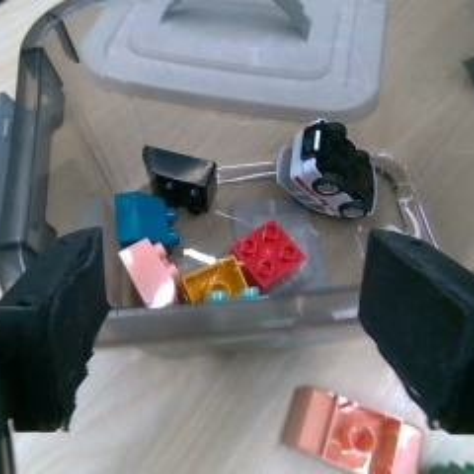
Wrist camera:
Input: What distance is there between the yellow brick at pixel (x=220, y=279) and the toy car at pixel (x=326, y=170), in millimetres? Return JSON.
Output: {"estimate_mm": 85}
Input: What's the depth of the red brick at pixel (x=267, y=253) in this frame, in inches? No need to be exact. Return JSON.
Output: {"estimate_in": 10}
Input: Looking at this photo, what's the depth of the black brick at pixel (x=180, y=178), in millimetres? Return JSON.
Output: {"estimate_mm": 261}
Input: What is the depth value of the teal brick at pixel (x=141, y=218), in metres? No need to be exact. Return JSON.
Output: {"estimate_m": 0.25}
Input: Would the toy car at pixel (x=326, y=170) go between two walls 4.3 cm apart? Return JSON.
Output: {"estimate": false}
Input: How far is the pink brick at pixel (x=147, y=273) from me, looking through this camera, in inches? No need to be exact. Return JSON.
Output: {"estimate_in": 9}
